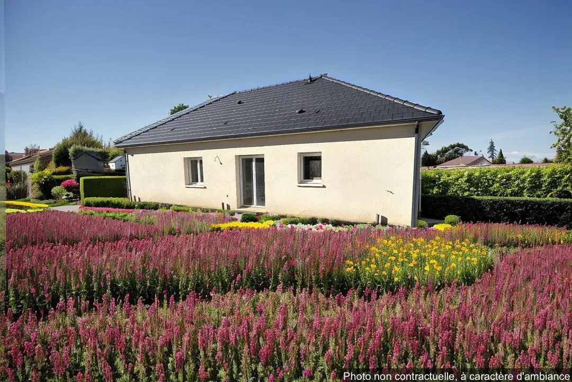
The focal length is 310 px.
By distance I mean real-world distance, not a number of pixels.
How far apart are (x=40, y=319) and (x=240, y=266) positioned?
2141 mm

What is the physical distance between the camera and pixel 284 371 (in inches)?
82.7

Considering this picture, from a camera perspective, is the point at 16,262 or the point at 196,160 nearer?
the point at 16,262

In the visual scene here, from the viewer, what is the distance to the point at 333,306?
10.5 ft

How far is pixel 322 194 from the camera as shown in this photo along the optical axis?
35.0 ft

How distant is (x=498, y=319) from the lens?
98.2 inches

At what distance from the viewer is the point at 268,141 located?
11.6m

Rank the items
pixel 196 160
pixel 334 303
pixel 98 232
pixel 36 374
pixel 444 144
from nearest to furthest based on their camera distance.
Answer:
pixel 36 374, pixel 334 303, pixel 98 232, pixel 196 160, pixel 444 144

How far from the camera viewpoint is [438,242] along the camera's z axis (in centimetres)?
553

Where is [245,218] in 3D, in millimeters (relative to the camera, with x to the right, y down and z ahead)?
(-1309, 881, 10008)

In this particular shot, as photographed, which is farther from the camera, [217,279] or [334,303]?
[217,279]

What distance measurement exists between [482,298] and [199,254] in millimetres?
3253

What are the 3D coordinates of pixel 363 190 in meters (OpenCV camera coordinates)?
(2.47, -0.03, 9.95)

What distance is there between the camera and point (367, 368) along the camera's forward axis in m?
2.18

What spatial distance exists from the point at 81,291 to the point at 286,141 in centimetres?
856

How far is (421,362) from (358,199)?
813 cm

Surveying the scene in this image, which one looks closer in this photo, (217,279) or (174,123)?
(217,279)

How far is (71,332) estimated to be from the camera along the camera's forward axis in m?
2.40

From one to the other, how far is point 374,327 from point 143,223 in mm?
7068

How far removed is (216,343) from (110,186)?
18.7m

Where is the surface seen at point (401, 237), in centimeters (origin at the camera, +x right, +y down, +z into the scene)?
(217, 87, 581)

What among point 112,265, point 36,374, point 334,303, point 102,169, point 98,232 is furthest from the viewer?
point 102,169

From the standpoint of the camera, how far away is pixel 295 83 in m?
15.0
